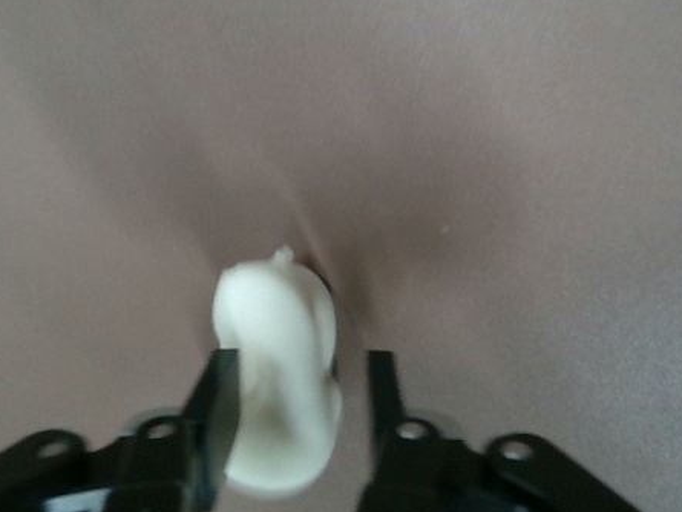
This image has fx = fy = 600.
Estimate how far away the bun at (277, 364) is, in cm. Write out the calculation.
Actual span ≈ 6.3 cm
Opposite edges: (269, 259), (288, 496)
Span in pixels = √((288 - 269)² + (496 - 259)²) = 238 px
Depth = focal length · actual span / span in pixels = 600 · 6.3 / 238 = 15.9 cm
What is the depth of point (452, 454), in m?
0.12
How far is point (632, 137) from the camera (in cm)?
15.9
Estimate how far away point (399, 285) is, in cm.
18.2
